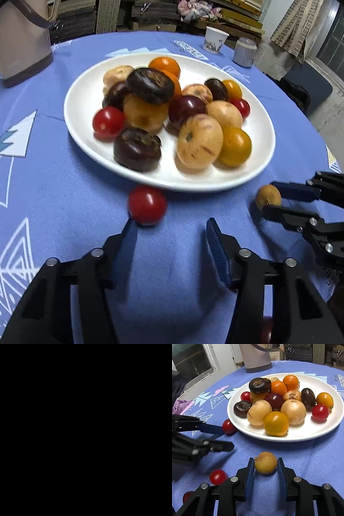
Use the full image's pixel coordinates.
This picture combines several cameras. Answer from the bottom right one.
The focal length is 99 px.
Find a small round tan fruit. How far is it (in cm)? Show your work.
Position in the image: (265, 462)
Edges: (265, 451), (265, 474)
Apparent size = 474 - 451 = 23 px
Real size ≈ 2.9 cm
Distance = focal length * real size / apparent size = 99 * 2.9 / 23 = 12.5 cm
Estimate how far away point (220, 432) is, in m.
0.191
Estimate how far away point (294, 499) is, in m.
0.065
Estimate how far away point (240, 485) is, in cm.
7.5
